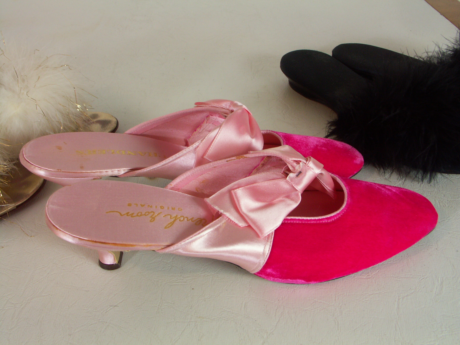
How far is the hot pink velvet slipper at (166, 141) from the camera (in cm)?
32.8
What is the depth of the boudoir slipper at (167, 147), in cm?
32.8
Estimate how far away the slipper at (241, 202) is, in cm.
27.8
